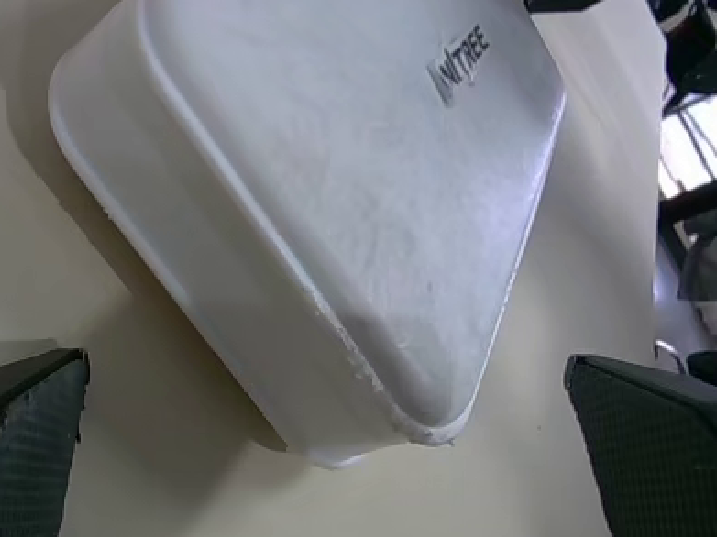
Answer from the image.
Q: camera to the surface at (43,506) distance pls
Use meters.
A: about 0.076 meters
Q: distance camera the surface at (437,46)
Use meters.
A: about 0.157 meters
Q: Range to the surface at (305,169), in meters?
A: about 0.100 meters
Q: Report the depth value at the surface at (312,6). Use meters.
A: about 0.119 meters
